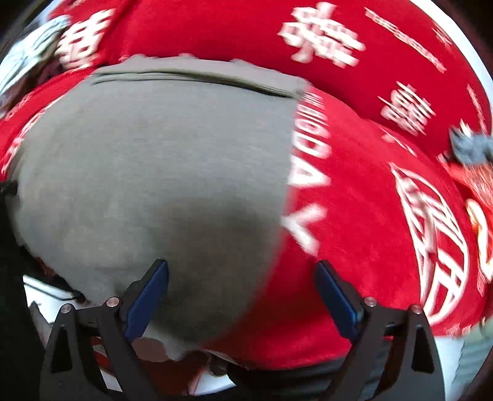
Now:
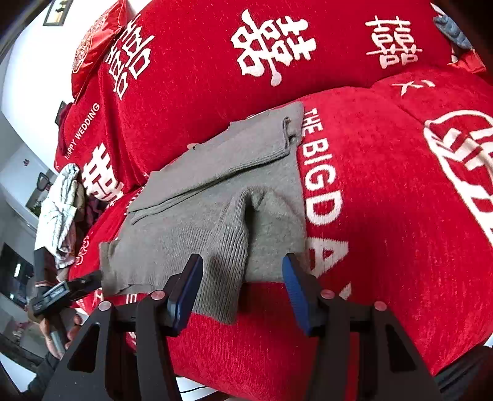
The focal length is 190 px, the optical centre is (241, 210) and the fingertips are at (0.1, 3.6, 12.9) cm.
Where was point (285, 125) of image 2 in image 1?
[300, 83]
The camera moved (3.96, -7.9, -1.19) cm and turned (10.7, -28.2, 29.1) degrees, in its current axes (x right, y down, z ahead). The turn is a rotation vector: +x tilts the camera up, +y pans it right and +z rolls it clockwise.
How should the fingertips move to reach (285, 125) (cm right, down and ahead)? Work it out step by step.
Match in image 1: (300, 83)
Lens distortion: too large to triangulate
Depth by eye: about 21.7 cm
Right of the camera: about 5.5 cm
Down from the camera: about -10.6 cm
Offset = (right, down, depth) - fingertips = (5.5, -10.6, 21.7) - (0.1, 3.6, 12.9) = (5.4, -14.2, 8.8) cm
Between the fingers? no
